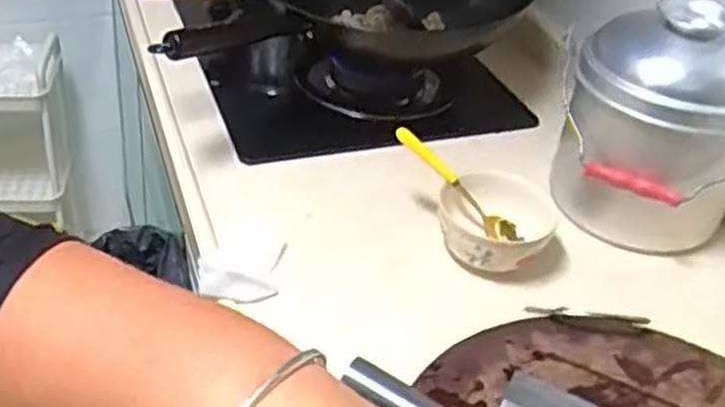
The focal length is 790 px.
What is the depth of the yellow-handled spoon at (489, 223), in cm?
83.2
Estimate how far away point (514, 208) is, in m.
0.773
